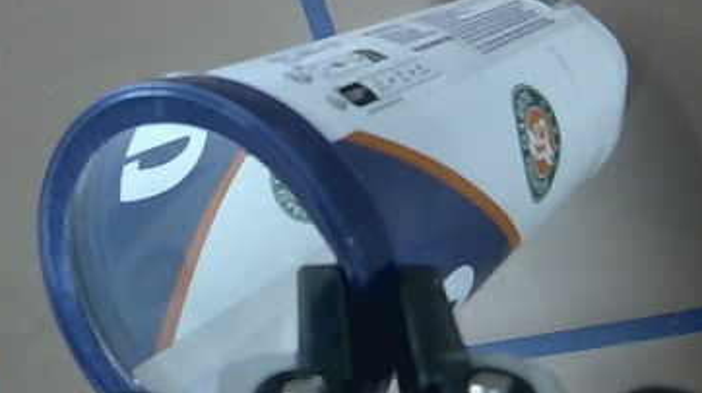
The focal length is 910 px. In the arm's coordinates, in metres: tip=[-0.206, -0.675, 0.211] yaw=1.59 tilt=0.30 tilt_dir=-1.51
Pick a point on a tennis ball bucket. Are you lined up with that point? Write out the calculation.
Tennis ball bucket: at (421, 138)
Going straight down, the gripper lands at: (371, 317)
Gap right in the image ≈ 0.003 m
Gap up in the image ≈ 0.025 m
Image right, in the arm's axes = (cos(yaw), sin(yaw)) = (cos(1.59), sin(1.59)) = (-0.019, 1.000)
Image up, in the arm's axes = (-sin(yaw), cos(yaw)) = (-1.000, -0.019)
Move = gap right × image right + gap up × image up = 0.003 × (-0.019, 1.000) + 0.025 × (-1.000, -0.019) = (-0.025, 0.003) m
New position = tip + move = (-0.206, -0.675) + (-0.025, 0.003) = (-0.231, -0.672) m
Distance to move = √((-0.025)² + 0.003²) = 0.025 m
Lined up (within 0.02 m)? 0.025 ≥ 0.02, so no
